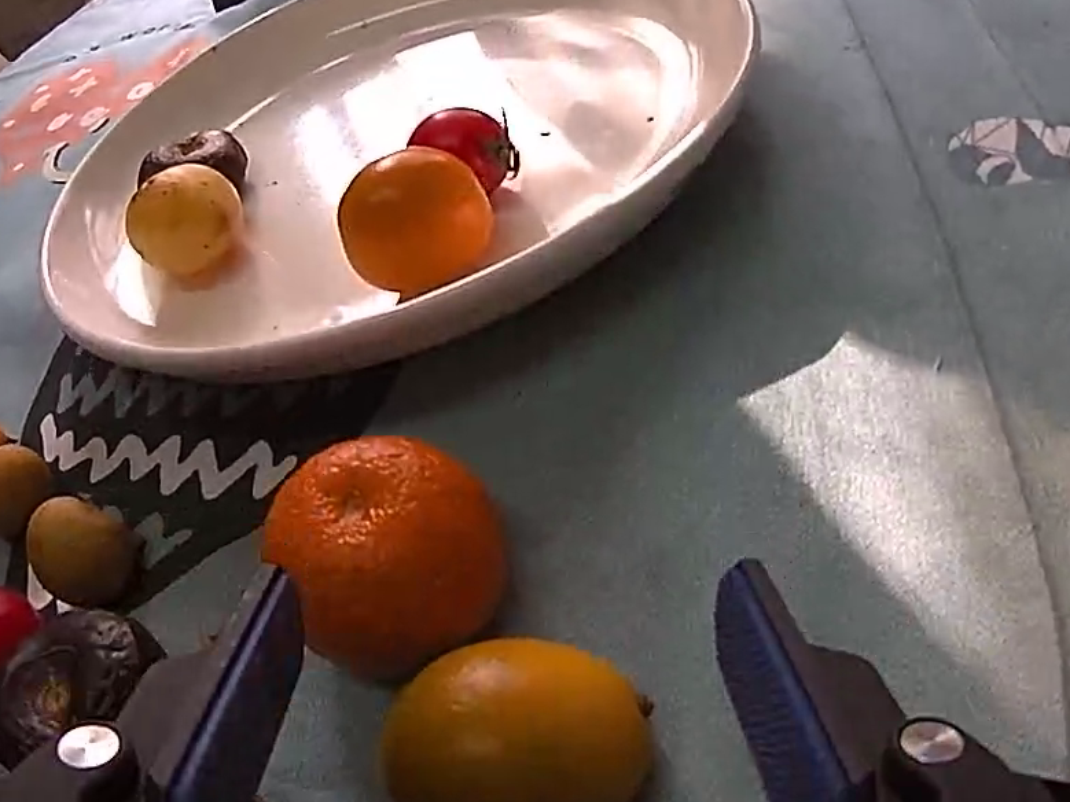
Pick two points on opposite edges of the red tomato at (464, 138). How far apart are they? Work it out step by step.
True span: about 3.0 cm
Edge pixels: (429, 116), (516, 171)
Span in the image = sqrt((516 - 429)^2 + (171 - 116)^2) = 103 px
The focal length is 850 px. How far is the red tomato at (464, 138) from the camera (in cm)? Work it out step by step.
Depth = focal length * true span / span in the image = 850 * 3.0 / 103 = 24.8 cm
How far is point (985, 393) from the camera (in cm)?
15.5
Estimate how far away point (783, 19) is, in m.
0.29
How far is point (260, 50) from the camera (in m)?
0.35
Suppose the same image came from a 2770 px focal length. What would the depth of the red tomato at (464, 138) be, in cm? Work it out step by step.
Depth = focal length * true span / span in the image = 2770 * 3.0 / 103 = 80.7 cm
